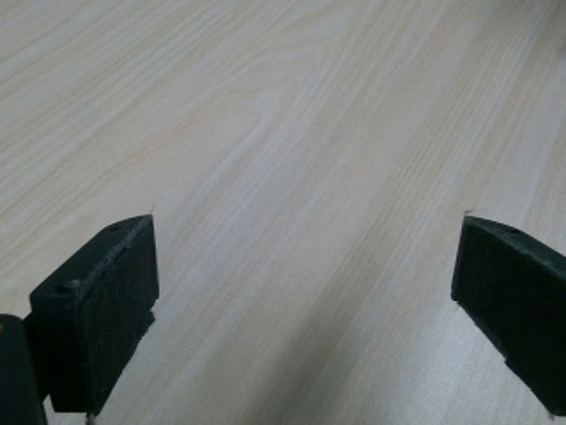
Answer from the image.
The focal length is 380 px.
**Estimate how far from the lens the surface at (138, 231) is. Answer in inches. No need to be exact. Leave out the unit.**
3

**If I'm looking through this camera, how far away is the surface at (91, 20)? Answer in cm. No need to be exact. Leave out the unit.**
22

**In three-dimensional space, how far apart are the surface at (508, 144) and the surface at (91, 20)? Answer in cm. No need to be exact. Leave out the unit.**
23

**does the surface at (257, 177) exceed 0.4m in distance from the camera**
no

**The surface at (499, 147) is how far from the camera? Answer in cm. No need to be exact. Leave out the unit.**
18

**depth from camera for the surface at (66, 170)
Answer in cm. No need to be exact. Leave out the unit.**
17

